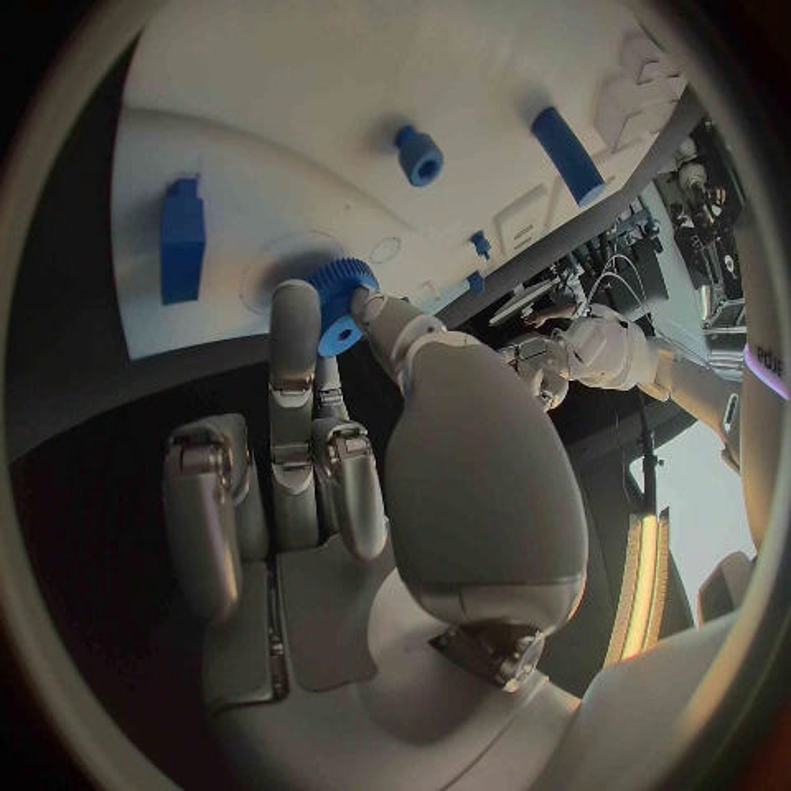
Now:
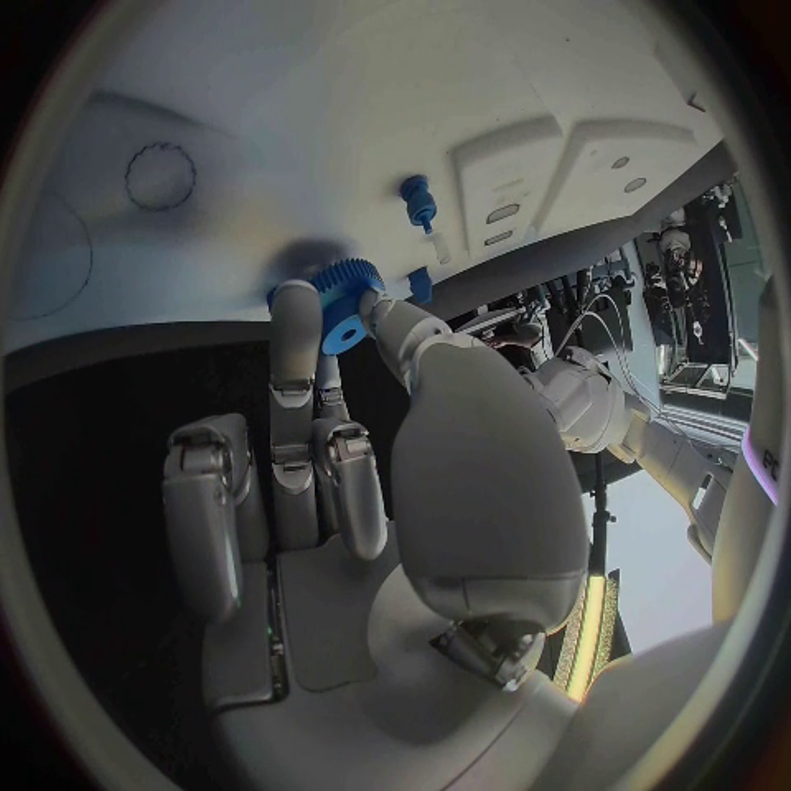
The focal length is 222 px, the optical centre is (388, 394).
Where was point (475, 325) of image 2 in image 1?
[513, 305]
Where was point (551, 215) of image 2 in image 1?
[554, 220]
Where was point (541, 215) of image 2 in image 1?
[547, 221]
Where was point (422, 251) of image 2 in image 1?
[477, 261]
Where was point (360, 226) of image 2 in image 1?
[448, 258]
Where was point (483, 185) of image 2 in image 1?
[511, 225]
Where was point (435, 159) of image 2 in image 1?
[487, 221]
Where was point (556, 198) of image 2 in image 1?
[554, 212]
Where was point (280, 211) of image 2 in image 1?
[419, 258]
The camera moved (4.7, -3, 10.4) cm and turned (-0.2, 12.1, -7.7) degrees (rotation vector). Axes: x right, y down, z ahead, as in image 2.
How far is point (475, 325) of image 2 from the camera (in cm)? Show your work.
In image 1: (513, 305)
Lens distortion: too large to triangulate
Depth ≈ 153.3 cm
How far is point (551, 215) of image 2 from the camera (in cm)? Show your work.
In image 1: (554, 220)
Lens distortion: too large to triangulate
Depth ≈ 12.4 cm
